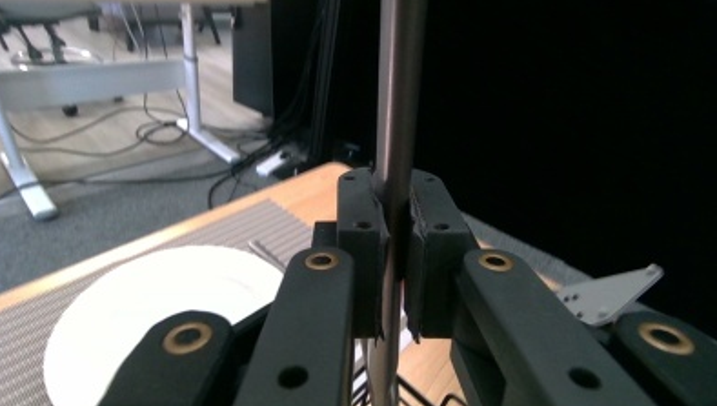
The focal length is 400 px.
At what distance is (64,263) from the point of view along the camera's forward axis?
1208 millimetres

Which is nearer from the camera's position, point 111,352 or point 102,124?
point 111,352

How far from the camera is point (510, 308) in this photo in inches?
2.43

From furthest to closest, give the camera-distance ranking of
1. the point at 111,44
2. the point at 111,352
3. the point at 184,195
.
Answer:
the point at 111,44
the point at 184,195
the point at 111,352

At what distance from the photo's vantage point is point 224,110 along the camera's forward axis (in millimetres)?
2369

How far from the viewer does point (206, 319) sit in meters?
0.062

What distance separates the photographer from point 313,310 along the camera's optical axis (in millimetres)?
61

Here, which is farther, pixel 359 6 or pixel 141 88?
pixel 141 88

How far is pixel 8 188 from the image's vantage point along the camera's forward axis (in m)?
1.457

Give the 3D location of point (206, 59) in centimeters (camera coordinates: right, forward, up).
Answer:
(-120.0, 311.0, 113.6)

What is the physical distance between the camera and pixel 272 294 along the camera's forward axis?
405 millimetres

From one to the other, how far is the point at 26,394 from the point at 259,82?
6.023ft

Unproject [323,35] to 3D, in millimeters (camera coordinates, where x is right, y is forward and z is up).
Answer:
(-131, 1455, 617)

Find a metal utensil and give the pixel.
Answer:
[397,99]

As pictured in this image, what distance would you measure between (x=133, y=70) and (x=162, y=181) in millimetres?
475

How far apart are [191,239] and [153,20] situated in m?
2.900

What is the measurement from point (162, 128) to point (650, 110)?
204.7cm

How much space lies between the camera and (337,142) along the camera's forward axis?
1763mm
